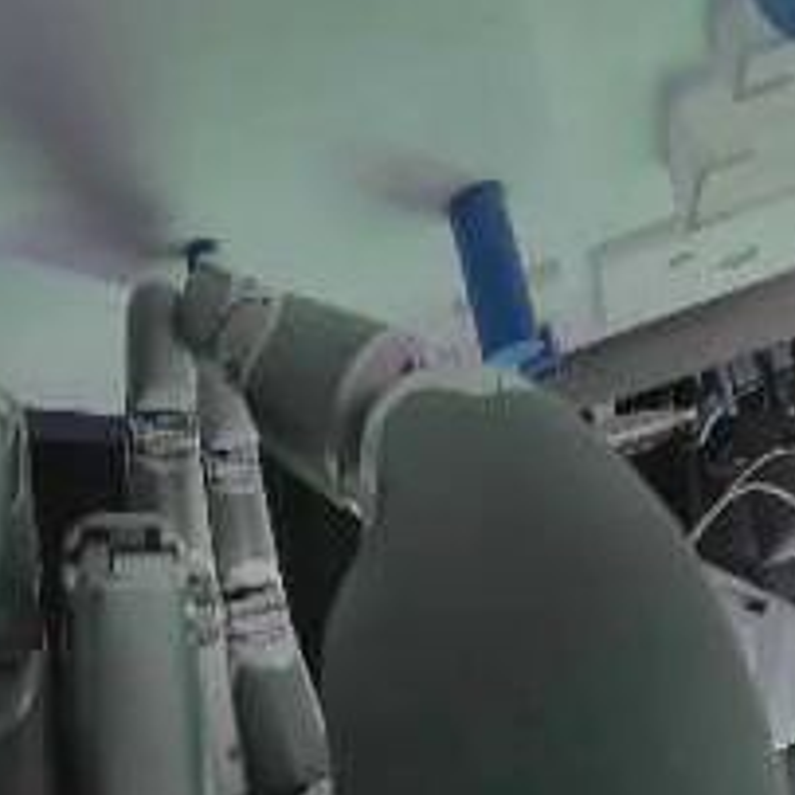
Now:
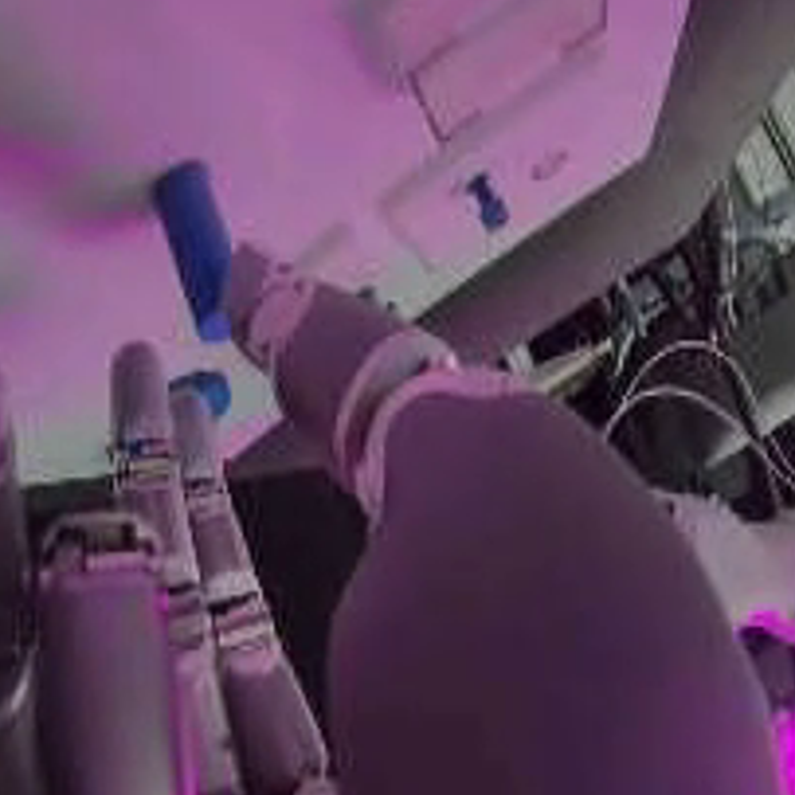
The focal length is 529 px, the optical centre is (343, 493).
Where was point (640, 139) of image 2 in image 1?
out of view
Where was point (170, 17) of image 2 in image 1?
[532, 38]
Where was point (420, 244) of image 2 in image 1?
[603, 295]
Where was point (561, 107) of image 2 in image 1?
[771, 214]
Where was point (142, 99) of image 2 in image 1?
[470, 102]
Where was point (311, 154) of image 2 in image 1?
[568, 197]
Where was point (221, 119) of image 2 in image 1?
[520, 143]
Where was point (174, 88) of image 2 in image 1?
[500, 101]
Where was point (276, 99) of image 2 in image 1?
[569, 142]
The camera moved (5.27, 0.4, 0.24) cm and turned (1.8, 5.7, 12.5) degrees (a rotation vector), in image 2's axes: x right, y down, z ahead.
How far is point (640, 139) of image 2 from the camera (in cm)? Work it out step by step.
Same point in image 1: out of view, so can't triangulate
Estimated depth ~ 28.0 cm
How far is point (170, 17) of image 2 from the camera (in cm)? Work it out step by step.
Same point in image 1: (532, 38)
Lens distortion: too large to triangulate
Estimated depth ~ 9.7 cm
